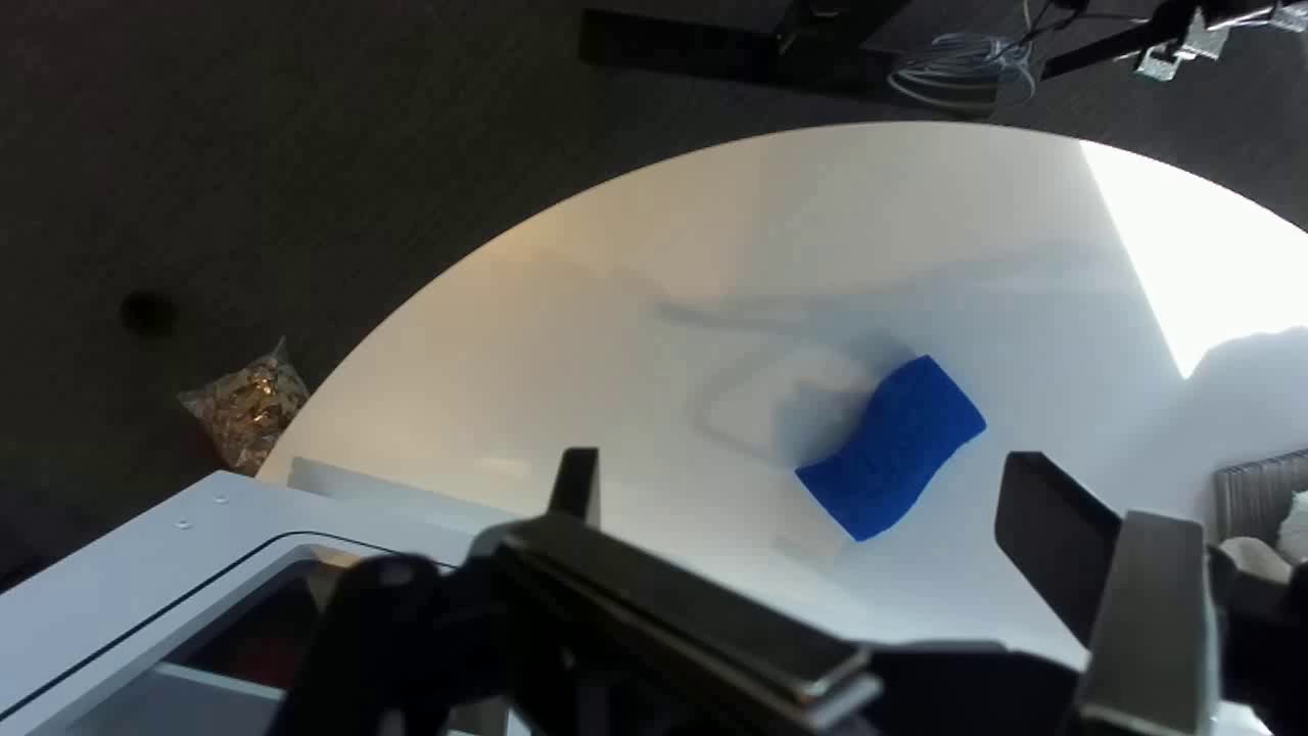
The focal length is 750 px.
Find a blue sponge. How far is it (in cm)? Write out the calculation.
Position in the image: (924, 420)
Edges: (829, 513), (955, 383)
Span in pixels = √((955 - 829)² + (513 - 383)²) = 181 px
True span ≈ 11.3 cm
Depth = focal length · true span / span in pixels = 750 · 11.3 / 181 = 46.8 cm
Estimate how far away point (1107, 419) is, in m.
0.484
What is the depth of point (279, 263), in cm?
119.3
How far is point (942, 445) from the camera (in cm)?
46.8
